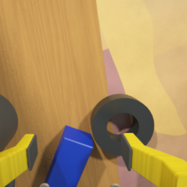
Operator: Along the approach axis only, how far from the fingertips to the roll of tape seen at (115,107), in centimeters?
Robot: 3.3 centimeters forward.
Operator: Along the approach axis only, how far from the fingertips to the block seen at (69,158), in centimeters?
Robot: 1.9 centimeters forward.
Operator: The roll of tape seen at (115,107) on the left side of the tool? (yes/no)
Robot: no
